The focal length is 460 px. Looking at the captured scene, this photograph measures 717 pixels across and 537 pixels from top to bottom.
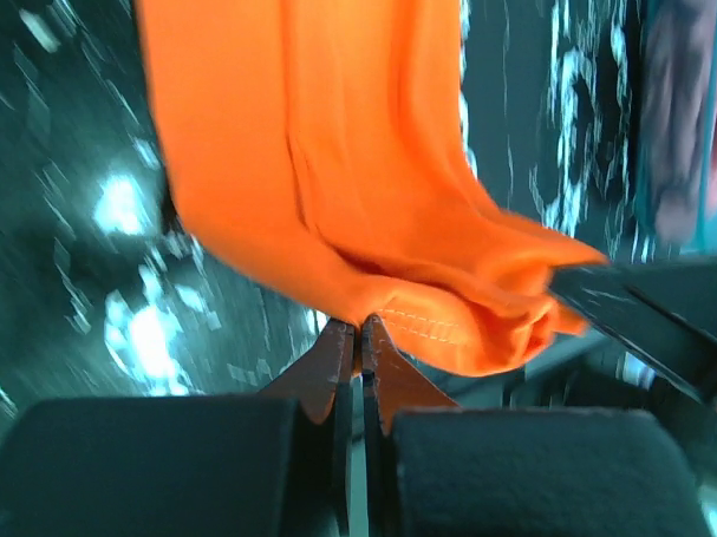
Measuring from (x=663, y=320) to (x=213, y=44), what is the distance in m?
0.240

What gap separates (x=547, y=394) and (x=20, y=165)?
0.422 metres

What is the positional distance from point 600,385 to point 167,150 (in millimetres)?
411

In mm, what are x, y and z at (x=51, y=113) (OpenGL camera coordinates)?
(-124, 62, -186)

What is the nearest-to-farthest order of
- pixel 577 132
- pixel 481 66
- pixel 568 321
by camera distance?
1. pixel 568 321
2. pixel 481 66
3. pixel 577 132

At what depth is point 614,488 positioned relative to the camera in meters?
0.030

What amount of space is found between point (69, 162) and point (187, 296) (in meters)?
0.077

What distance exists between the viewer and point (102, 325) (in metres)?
0.207

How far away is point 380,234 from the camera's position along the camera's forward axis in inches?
10.11

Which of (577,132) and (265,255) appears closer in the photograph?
(265,255)

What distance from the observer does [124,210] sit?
206mm

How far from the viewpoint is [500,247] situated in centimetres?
23.3

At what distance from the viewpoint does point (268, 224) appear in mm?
222

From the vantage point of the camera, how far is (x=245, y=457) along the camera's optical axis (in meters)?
0.040

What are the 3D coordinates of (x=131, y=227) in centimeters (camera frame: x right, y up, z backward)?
(-10.2, 1.9, -20.9)

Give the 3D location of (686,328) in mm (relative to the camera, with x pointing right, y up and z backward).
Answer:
(145, -27, -199)

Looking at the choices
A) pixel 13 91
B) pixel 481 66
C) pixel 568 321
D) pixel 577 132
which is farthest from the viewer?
pixel 577 132

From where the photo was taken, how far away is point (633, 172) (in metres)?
0.466

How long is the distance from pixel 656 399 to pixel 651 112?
10.41 inches

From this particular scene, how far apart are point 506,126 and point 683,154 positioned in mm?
201

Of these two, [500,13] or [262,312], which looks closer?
[262,312]

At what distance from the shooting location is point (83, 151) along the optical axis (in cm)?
19.4

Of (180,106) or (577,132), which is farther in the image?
(577,132)
